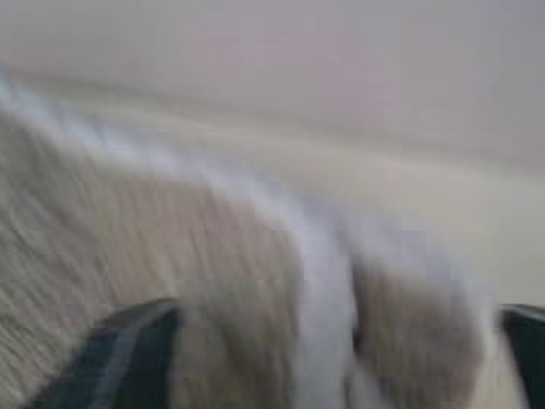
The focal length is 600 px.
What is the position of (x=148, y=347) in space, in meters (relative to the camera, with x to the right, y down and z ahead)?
(-0.017, 0.019, 0.081)

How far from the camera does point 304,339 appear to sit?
0.315 ft

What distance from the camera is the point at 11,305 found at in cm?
9.9

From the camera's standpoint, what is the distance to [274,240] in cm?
10.5

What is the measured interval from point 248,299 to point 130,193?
0.030 m

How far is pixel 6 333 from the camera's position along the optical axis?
96mm

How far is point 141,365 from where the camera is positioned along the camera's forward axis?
0.257 feet

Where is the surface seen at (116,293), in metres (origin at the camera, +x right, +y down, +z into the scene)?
(-0.027, 0.016, 0.105)

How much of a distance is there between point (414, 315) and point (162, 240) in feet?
0.151

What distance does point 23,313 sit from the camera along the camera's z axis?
0.099 meters

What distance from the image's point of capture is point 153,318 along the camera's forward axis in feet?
0.277

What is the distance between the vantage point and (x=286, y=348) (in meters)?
0.096

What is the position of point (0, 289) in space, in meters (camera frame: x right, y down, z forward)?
(-0.045, 0.014, 0.099)

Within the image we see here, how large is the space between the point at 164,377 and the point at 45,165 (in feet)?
0.157

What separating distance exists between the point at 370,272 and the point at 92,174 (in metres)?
0.053

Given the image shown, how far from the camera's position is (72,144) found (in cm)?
11.3
